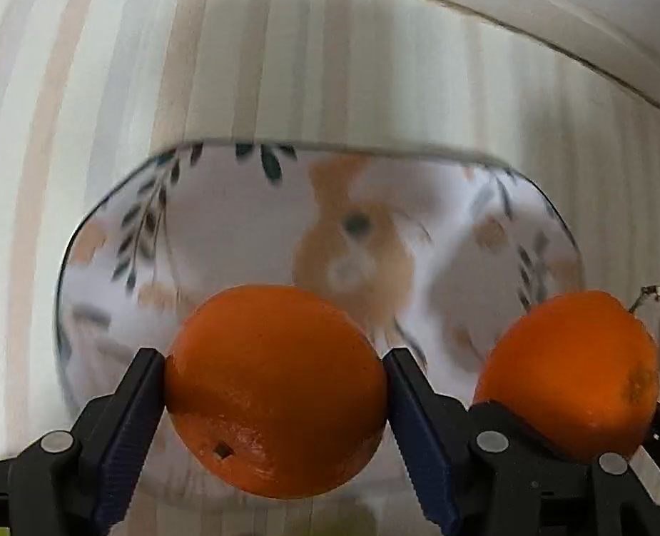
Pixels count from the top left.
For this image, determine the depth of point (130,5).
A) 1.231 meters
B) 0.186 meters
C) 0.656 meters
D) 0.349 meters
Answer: B)
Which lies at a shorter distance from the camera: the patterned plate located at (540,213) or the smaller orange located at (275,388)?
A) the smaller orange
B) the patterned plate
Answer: A)
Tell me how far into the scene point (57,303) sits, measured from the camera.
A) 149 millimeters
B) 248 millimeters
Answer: A)
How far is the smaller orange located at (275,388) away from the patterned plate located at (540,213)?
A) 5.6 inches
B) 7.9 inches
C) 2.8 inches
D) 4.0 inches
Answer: B)
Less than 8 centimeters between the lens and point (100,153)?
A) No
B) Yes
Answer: A)
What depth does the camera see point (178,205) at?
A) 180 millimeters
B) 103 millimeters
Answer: A)
